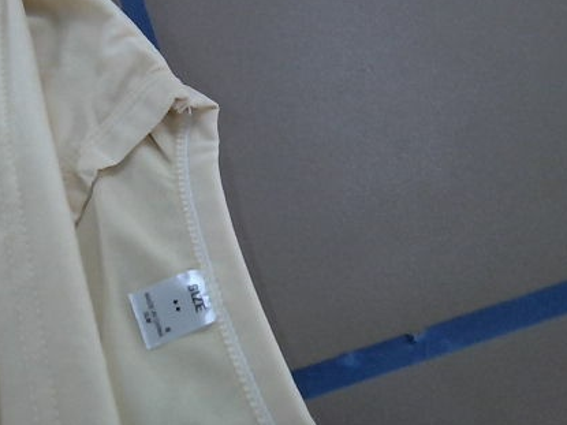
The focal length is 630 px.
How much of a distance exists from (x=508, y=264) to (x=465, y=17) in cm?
10.6

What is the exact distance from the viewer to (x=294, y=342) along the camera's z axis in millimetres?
208

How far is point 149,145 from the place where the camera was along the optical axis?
243mm

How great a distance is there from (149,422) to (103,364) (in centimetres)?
2.4

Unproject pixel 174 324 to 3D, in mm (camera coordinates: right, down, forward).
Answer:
(-37, 37, 208)

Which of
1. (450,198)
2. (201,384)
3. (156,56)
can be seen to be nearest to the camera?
(201,384)

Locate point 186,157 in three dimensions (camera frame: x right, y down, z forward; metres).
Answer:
(-0.037, -0.021, 0.238)

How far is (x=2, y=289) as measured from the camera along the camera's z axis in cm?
21.5

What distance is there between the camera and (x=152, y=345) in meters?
0.207

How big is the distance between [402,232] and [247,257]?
0.054 meters

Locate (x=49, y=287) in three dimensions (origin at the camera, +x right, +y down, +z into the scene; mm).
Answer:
(-80, 26, 212)

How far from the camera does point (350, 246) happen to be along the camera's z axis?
22.2 centimetres

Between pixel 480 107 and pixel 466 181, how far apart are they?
3.2 cm

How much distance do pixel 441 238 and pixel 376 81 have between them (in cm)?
7.0

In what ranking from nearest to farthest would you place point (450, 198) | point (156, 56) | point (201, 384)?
1. point (201, 384)
2. point (450, 198)
3. point (156, 56)

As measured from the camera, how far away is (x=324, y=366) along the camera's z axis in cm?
20.4

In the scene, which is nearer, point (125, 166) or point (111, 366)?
point (111, 366)

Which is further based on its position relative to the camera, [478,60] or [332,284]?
[478,60]

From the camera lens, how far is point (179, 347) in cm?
20.5

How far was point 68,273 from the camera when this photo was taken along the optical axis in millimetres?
211

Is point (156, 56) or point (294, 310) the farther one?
point (156, 56)

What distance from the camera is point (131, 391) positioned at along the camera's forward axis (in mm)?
201

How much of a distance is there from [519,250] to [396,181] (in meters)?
0.047
